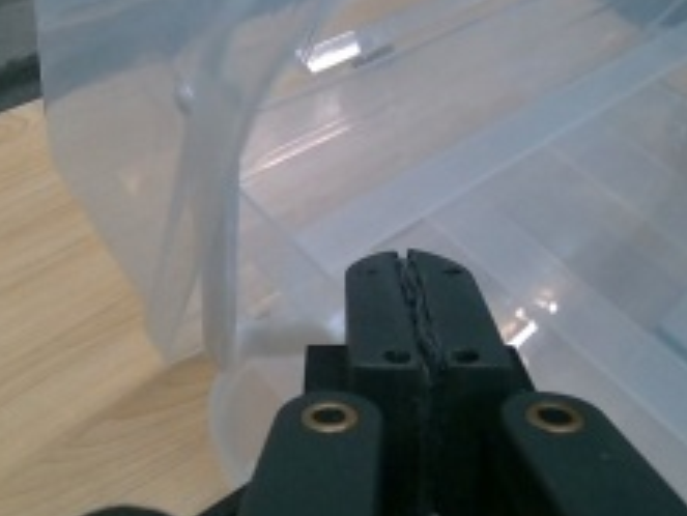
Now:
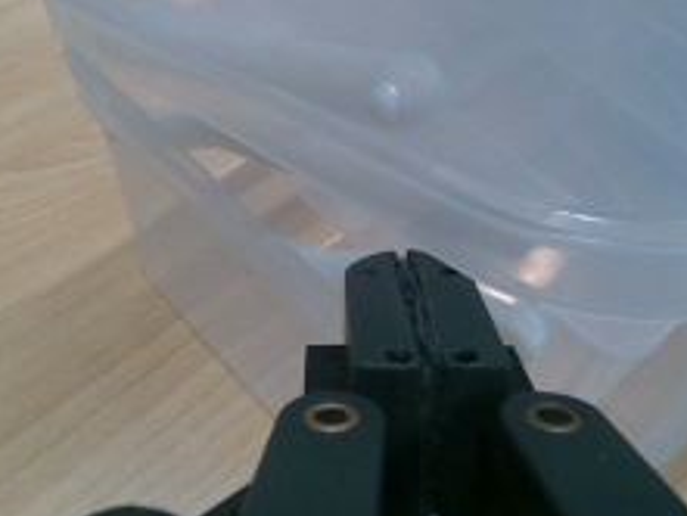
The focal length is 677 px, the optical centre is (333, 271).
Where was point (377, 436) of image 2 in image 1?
on the gripper
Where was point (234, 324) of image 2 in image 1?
out of view
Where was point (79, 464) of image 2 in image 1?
out of view
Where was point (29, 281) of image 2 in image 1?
out of view
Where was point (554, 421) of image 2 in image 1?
on the gripper
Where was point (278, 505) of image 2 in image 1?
on the gripper
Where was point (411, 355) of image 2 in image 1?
on the gripper
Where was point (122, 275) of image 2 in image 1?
out of view
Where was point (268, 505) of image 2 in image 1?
on the gripper
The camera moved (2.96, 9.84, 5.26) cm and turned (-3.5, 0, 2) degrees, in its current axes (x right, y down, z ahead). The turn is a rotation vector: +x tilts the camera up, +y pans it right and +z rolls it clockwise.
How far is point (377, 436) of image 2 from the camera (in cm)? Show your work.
In image 1: it moves with the camera, so can't triangulate
Depth by eye ~ 7.1 cm
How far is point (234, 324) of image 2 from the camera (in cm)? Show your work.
In image 1: out of view, so can't triangulate
Depth by eye ~ 23.2 cm
